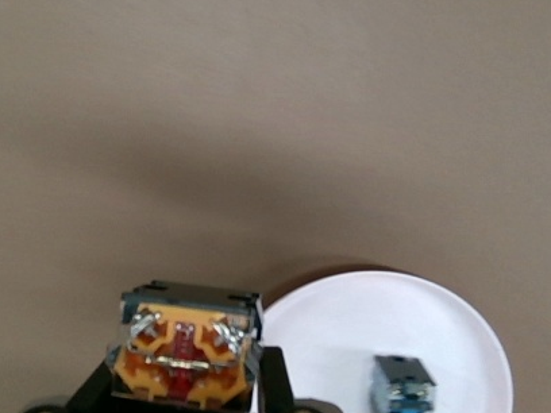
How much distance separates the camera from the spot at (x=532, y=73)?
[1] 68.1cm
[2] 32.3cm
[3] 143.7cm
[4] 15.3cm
[2]
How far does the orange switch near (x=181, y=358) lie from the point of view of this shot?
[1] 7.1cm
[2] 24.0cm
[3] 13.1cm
[3]
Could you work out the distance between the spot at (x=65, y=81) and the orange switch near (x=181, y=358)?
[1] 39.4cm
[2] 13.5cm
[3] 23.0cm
[3]
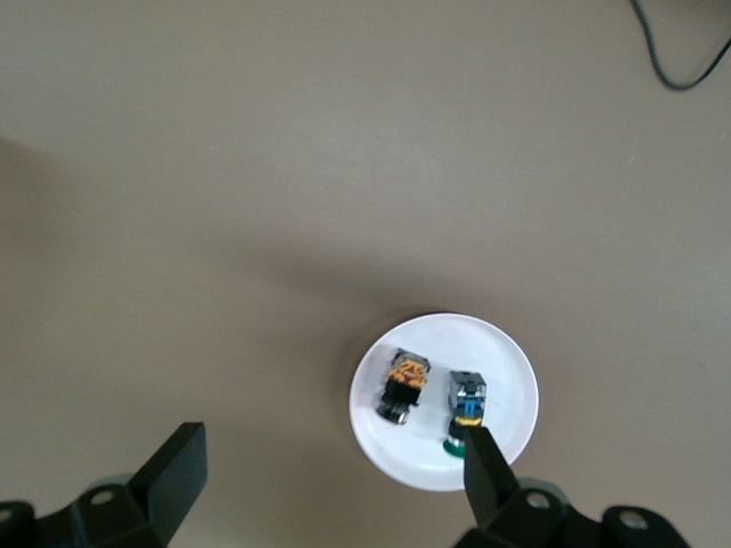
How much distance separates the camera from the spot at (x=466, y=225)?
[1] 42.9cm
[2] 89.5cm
[1]
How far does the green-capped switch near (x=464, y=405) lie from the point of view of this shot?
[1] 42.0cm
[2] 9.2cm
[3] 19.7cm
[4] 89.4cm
[1]
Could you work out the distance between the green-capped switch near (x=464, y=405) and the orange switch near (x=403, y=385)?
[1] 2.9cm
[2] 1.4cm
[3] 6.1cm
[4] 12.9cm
[3]
